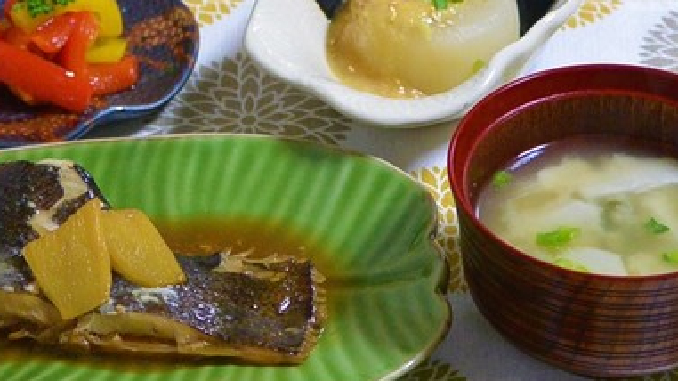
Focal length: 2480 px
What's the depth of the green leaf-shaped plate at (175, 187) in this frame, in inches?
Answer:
33.8
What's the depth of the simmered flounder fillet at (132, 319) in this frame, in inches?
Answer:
31.4
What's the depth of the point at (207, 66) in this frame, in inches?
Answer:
37.2
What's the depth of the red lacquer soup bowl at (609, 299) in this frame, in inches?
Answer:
29.8
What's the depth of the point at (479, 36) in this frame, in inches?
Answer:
35.5
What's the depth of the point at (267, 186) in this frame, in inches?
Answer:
33.6
